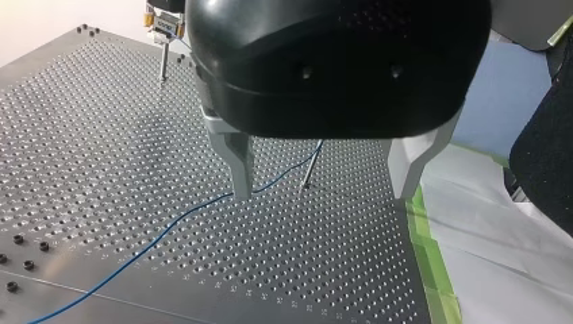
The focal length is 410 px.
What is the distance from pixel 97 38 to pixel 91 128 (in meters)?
0.393

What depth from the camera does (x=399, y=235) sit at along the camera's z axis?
70.0 centimetres

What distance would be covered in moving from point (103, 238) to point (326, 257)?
304 millimetres

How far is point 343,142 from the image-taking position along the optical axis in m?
0.908

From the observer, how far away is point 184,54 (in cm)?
103.6

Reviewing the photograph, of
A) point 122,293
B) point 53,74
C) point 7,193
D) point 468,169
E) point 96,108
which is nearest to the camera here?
point 122,293

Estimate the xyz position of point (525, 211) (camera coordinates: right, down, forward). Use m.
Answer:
(0.541, 0.085, 0.954)

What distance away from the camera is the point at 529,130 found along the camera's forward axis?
104.6 centimetres

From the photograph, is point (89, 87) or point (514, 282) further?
point (89, 87)

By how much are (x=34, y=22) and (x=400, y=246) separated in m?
1.502

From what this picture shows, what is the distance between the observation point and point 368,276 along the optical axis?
60.1cm

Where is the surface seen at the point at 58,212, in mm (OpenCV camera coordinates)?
(-299, 49, 530)

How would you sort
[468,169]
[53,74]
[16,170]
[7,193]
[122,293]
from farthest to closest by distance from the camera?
[468,169] → [53,74] → [16,170] → [7,193] → [122,293]

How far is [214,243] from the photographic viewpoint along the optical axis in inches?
22.24

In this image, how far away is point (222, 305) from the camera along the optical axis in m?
0.490

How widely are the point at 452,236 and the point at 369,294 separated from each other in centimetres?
25.8

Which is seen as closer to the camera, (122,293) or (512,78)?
(122,293)

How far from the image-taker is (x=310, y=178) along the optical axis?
760 mm

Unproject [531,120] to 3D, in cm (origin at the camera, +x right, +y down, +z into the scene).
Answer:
(61.1, -13.7, 104.8)

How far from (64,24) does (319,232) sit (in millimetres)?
1331

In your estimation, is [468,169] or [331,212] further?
[468,169]

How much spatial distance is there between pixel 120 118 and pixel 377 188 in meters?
0.494

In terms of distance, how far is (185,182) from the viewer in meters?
0.650
